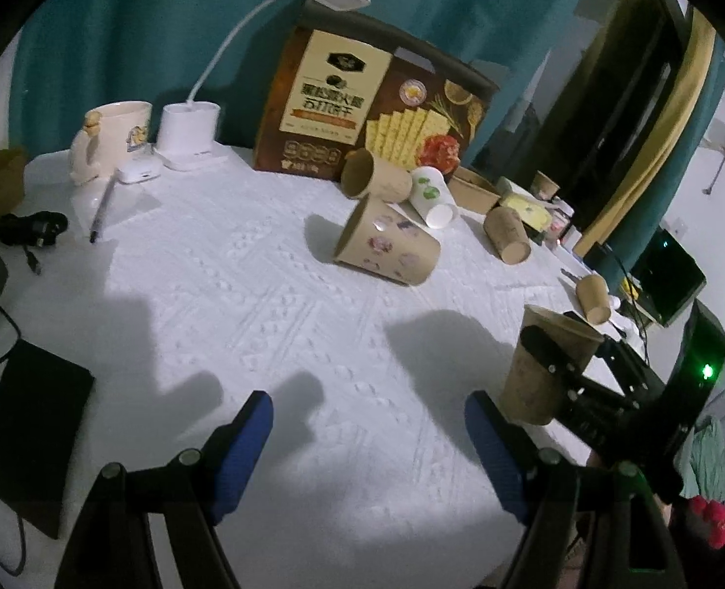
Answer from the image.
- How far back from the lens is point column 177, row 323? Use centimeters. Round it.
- The depth is 18 centimeters.
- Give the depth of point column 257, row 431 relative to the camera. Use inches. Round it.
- Looks like 4 inches.
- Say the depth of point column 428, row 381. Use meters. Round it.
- Maybe 0.23 meters.
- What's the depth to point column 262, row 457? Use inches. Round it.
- 6 inches or so.
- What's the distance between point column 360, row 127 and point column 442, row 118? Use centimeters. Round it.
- Roughly 13 centimeters in a straight line.
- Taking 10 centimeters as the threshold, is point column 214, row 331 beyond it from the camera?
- Yes.
